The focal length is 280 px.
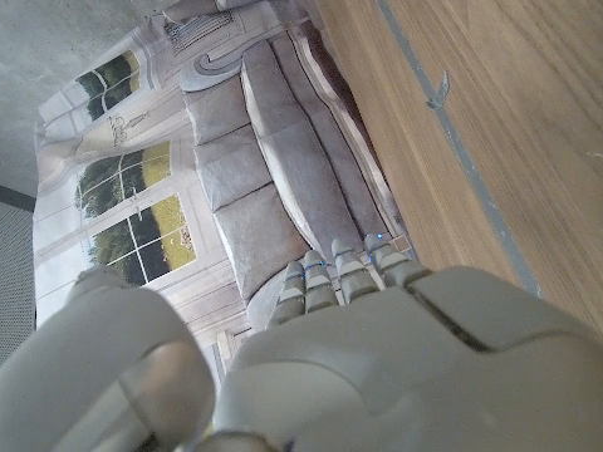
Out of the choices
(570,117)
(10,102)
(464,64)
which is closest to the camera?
(570,117)

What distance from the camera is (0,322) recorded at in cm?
95.8

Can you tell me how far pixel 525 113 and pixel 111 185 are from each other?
76.5 cm

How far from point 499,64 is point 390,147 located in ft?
0.936

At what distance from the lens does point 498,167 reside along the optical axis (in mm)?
231

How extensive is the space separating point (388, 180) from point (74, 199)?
761 millimetres

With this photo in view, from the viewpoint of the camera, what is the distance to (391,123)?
0.440 m

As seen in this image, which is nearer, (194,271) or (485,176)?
(485,176)

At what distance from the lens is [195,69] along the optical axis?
74.7cm

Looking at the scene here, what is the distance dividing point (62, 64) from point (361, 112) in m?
1.017

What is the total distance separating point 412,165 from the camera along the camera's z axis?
40.4 cm

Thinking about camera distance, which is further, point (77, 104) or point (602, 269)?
point (77, 104)

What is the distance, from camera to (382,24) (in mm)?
363

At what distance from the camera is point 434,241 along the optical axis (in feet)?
1.351

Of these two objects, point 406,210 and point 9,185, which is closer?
point 406,210

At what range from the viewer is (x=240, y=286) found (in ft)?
1.843

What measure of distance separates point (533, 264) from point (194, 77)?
0.804m

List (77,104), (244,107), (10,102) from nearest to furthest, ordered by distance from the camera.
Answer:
(244,107) < (77,104) < (10,102)

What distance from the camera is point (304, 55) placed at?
2.283 ft

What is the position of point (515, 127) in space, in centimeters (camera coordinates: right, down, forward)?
(14.0, -6.0, 20.1)

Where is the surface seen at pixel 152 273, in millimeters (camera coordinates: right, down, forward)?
(-333, 97, 591)

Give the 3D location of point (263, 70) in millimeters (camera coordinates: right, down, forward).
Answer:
(-101, -363, 716)

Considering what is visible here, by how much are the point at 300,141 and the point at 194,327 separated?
0.426 metres
